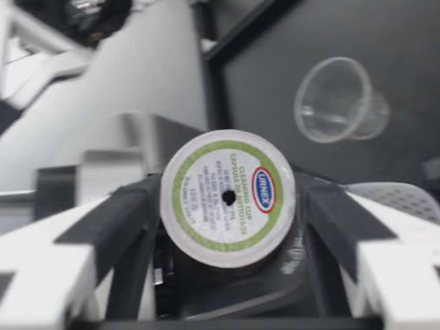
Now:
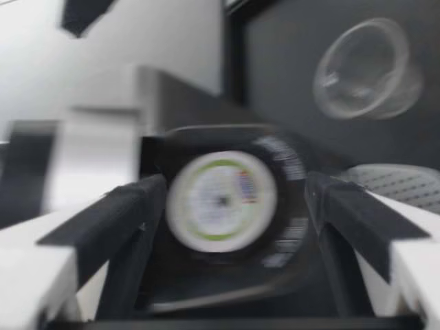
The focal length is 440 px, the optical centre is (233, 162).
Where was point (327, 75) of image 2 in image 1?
[304, 107]
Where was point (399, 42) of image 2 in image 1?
[365, 72]
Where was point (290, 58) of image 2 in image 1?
[268, 94]
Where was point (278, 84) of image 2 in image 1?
[260, 119]
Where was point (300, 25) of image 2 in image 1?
[275, 64]
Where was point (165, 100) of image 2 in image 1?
[162, 139]
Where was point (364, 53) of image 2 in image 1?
[334, 85]
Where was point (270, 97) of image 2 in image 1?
[253, 131]
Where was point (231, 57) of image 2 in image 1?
[213, 97]
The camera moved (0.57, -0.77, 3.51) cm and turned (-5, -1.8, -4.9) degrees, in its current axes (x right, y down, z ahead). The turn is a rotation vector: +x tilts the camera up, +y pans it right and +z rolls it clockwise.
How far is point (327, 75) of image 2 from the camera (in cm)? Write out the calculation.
Match in image 1: (304, 107)
Lens distortion: small
Corrected for the turn = (304, 107) rotated by (5, 1.8, 4.9) degrees = (326, 74)
Disparity in x = 326 - 327 = -1 px, too small to triangulate
Depth ~ 44.1 cm
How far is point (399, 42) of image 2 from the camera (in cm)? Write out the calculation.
Match in image 1: (365, 72)
Lens distortion: small
Corrected for the turn = (365, 72) rotated by (5, 1.8, 4.9) degrees = (392, 43)
Disparity in x = 392 - 399 = -7 px, too small to triangulate
Depth ~ 46.5 cm
